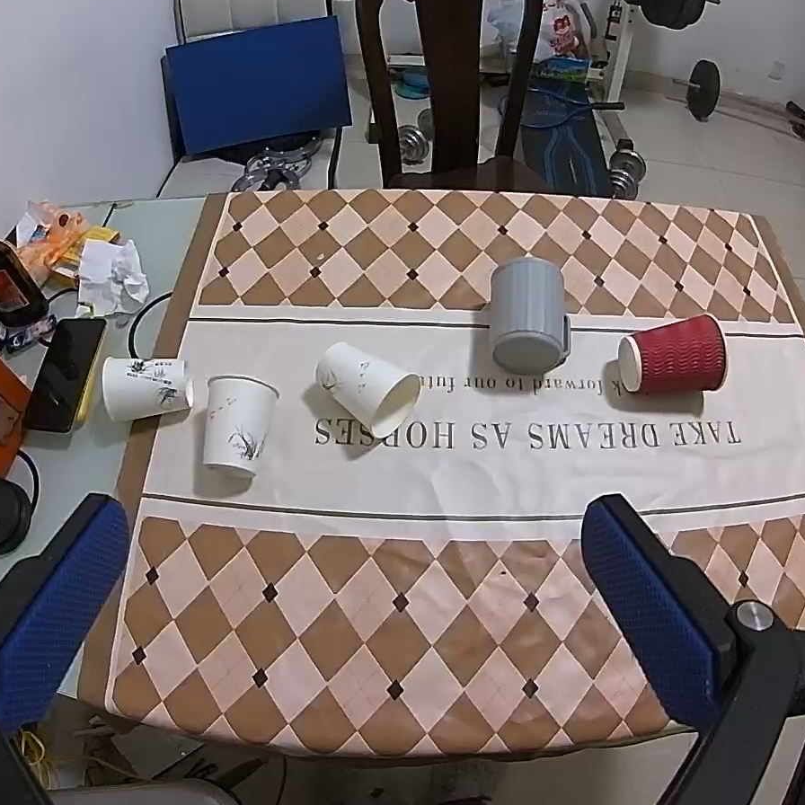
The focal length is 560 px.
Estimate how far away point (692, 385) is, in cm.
54.9
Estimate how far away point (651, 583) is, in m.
0.084
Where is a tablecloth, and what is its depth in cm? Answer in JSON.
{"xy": [527, 473], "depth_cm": 55.3}
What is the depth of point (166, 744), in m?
0.876
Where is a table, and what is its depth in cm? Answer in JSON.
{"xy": [790, 305], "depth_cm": 65.0}
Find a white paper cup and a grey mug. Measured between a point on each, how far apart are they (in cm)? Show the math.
White paper cup: at (367, 387), depth ≈ 55.2 cm
Grey mug: at (526, 313), depth ≈ 57.5 cm
Offset in the image plane ≈ 18.9 cm
Depth offset = 57.5 - 55.2 = 2.3 cm
Distance = √(offset in the image plane² + depth offset²) = √(18.9² + 2.3²) = 19.0 cm
